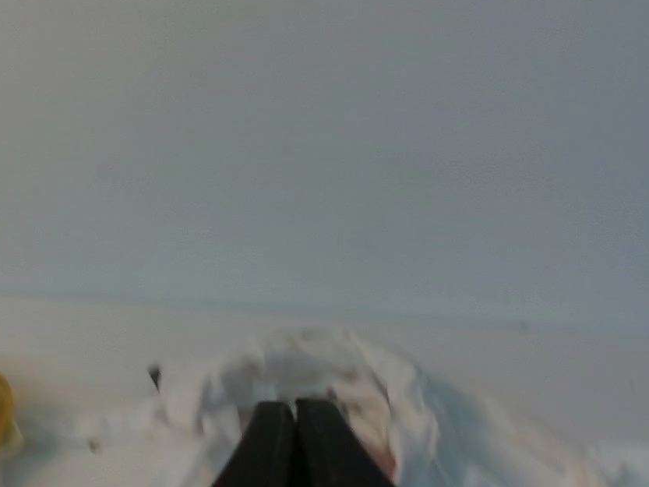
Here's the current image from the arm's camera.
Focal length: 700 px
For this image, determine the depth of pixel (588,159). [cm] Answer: 51.2 centimetres from the camera.
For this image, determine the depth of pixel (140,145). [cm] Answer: 51.5 centimetres from the camera.
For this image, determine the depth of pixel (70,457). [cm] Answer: 38.4 centimetres from the camera.
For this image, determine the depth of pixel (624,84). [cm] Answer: 48.7 centimetres from the camera.
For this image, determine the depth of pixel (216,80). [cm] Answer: 49.5 centimetres from the camera.
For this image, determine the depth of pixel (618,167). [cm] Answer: 51.4 centimetres from the camera.
